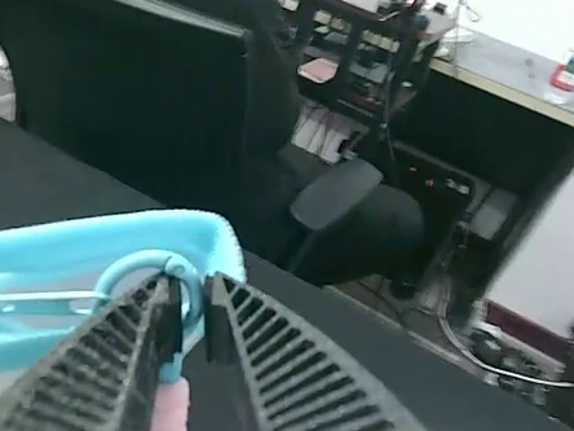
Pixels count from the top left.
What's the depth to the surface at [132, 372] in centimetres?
10.0
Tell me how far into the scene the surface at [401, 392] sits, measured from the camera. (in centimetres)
40.5
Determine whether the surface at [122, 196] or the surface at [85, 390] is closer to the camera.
surface at [85, 390]
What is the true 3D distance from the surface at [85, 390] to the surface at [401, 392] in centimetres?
34.2
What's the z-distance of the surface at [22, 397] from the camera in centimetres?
8.6
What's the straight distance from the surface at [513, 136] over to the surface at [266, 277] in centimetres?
115.3
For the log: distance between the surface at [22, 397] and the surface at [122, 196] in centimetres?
40.8
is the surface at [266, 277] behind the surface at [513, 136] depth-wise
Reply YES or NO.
NO.
